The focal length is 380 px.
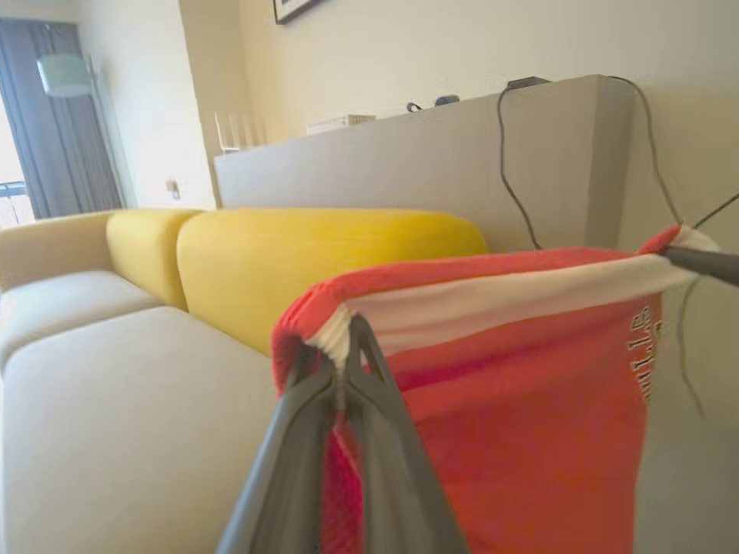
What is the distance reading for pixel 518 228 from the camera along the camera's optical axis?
0.798 m

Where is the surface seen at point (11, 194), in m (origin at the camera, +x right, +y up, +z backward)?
(-2.857, 0.674, -2.729)

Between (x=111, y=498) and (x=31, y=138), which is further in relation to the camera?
(x=31, y=138)

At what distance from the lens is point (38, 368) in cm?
91.3

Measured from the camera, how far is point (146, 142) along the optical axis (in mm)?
2236

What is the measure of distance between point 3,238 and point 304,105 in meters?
1.946

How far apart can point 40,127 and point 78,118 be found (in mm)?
282

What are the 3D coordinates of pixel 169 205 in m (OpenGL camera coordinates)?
(-1.216, 0.442, -2.214)

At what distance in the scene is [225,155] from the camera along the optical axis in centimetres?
164.4

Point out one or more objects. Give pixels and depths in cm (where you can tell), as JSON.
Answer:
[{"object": "garment", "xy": [521, 369]}, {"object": "pale ledge", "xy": [421, 153], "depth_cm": 92.2}]

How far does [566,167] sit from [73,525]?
3.191ft

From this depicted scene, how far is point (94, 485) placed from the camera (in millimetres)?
518

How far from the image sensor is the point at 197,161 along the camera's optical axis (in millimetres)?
1784

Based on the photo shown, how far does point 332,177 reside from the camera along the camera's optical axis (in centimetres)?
116.1

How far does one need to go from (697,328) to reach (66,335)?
1718 mm

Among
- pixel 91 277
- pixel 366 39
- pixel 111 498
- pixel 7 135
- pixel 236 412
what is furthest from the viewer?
pixel 7 135

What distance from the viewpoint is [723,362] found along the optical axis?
815 mm

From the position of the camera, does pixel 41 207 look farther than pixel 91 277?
Yes
